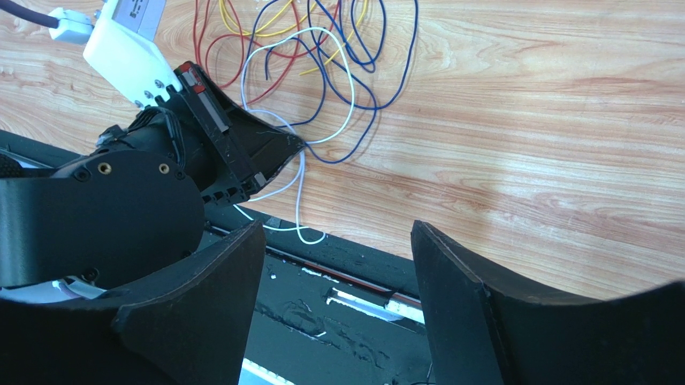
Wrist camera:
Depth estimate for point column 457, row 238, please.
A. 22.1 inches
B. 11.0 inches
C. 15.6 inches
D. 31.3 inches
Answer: B
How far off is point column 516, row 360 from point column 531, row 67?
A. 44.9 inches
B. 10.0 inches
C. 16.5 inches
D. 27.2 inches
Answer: B
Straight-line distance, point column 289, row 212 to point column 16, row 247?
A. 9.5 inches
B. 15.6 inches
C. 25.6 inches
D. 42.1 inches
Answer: A
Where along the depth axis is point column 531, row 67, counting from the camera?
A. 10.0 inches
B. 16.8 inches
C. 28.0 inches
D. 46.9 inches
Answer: A
